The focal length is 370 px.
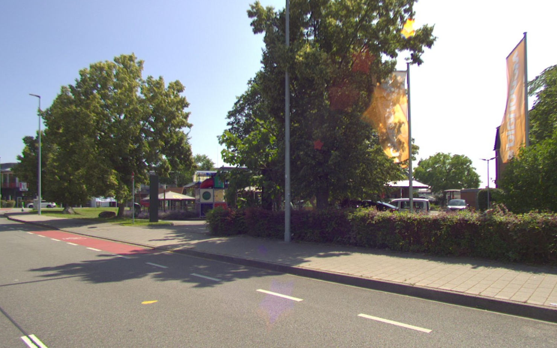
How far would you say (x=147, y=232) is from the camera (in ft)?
57.2

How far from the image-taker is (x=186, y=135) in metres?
26.2

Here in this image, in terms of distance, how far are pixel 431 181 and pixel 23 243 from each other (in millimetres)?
75577

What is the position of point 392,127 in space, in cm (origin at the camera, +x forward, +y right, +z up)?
(1369, 418, 167)

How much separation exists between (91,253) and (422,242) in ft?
29.8

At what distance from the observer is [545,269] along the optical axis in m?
6.85

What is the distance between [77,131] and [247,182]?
42.5ft

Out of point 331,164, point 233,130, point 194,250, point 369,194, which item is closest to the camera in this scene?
point 194,250

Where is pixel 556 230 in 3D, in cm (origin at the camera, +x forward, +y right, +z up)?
(711, 540, -108)

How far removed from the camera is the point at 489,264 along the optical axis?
25.2ft

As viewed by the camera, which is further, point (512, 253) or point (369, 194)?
point (369, 194)

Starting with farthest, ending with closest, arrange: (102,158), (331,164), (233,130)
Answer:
(233,130) → (102,158) → (331,164)

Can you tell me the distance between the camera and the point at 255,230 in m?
12.9

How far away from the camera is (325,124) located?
1286cm

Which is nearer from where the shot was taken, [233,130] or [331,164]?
[331,164]

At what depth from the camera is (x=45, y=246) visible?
495 inches

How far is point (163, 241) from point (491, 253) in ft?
34.2

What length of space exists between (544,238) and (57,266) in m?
10.4

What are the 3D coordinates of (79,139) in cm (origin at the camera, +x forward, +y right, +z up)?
(2251, -1174, 199)

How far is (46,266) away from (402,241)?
8.46 metres

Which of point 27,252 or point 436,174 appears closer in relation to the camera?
point 27,252

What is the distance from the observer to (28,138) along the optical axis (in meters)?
39.0

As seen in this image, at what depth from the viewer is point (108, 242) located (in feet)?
46.0
